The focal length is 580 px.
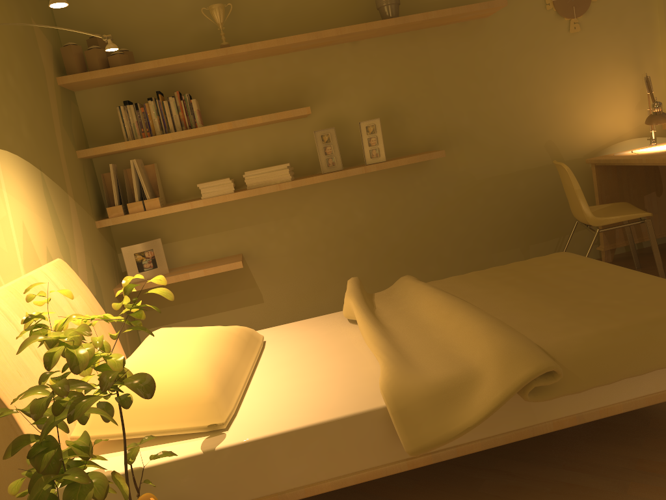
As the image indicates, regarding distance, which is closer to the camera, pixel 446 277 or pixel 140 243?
pixel 140 243

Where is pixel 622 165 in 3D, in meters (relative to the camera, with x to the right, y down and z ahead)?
(1.91, -0.56, 3.82)

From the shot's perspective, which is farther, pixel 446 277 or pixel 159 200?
pixel 446 277

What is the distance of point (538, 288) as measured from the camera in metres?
2.29

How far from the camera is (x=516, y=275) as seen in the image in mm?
2519

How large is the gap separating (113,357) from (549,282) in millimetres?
1692

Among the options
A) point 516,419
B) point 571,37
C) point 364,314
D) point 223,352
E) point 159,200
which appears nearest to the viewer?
point 516,419

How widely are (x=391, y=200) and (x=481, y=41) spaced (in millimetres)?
1173

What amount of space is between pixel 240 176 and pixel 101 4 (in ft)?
4.16

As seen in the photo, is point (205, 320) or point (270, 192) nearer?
point (270, 192)

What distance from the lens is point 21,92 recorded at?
101 inches

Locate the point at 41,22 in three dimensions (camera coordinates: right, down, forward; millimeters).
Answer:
(-1558, -1217, 3087)

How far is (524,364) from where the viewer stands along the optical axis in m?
1.58

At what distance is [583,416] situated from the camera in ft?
5.70

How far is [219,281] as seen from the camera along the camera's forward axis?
3.71m

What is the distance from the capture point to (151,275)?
11.2 feet

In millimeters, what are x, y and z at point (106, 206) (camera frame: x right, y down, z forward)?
(-1393, -266, 3545)

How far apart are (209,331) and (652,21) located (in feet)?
11.9

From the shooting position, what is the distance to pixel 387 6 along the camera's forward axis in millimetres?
3381

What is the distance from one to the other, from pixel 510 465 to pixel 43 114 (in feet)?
8.44

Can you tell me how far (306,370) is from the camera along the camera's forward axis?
202 centimetres

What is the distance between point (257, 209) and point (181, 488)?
2281 millimetres

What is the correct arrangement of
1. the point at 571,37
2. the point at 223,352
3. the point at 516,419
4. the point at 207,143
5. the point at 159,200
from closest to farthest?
the point at 516,419 < the point at 223,352 < the point at 159,200 < the point at 207,143 < the point at 571,37
